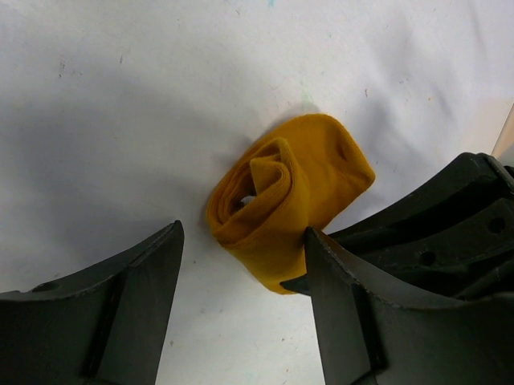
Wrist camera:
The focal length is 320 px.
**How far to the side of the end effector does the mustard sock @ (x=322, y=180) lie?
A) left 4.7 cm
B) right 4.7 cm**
B

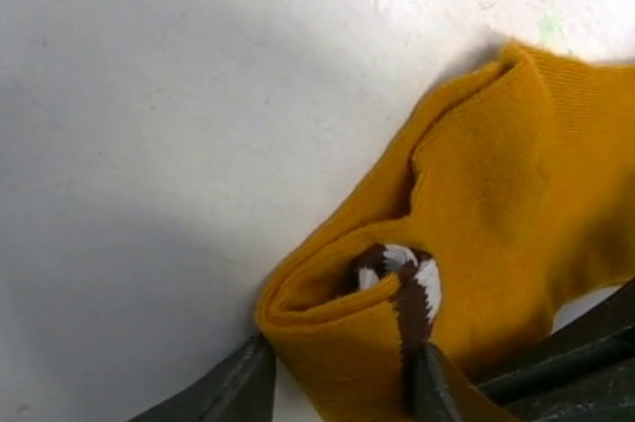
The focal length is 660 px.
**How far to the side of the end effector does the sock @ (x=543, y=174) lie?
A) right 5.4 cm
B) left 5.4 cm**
A

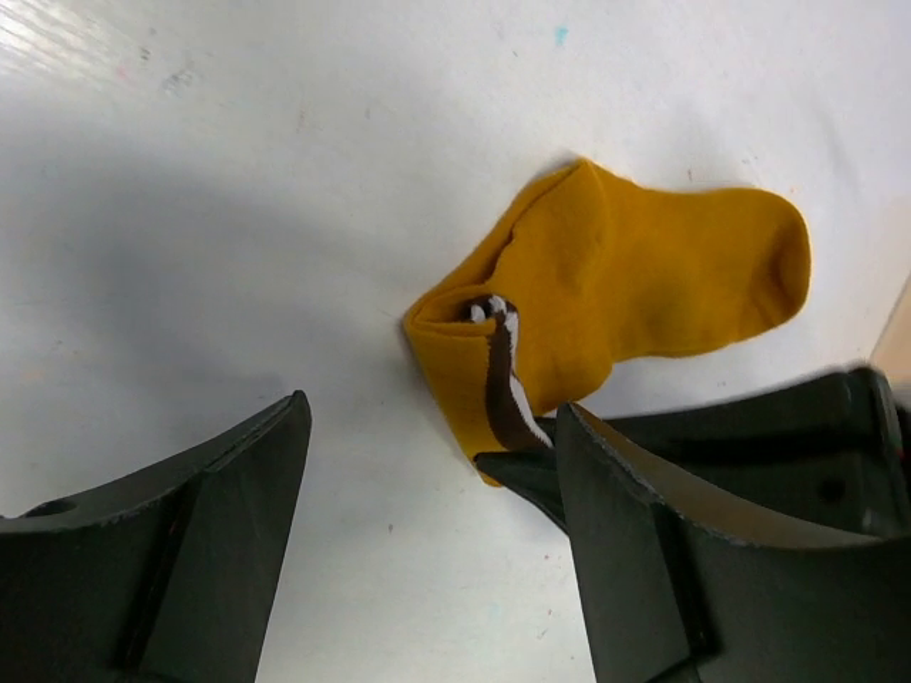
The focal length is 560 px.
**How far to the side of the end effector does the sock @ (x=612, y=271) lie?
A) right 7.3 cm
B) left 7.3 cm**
A

